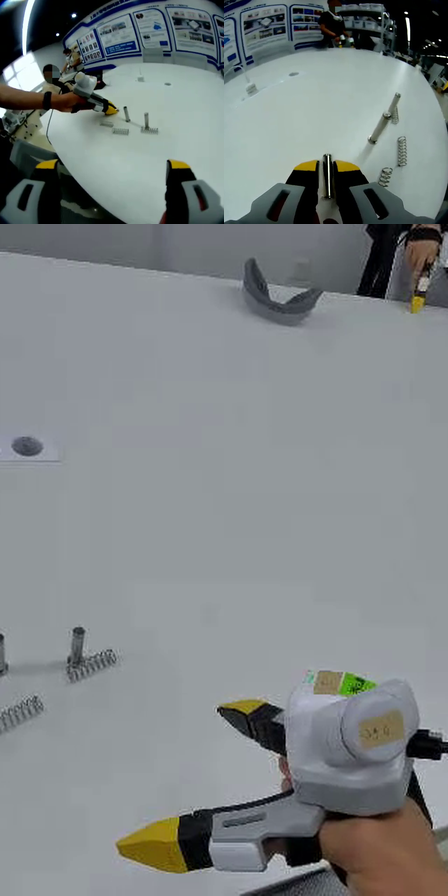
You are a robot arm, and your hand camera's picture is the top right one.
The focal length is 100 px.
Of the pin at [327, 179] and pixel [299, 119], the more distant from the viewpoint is pixel [299, 119].
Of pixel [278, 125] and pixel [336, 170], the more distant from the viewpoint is pixel [278, 125].
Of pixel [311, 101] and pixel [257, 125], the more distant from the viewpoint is pixel [311, 101].
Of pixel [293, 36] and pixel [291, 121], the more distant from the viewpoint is pixel [293, 36].
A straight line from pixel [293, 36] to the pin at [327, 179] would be 92.3 inches long.
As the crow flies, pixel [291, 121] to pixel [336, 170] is 5.0 inches.
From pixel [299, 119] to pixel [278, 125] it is 1.7 inches.
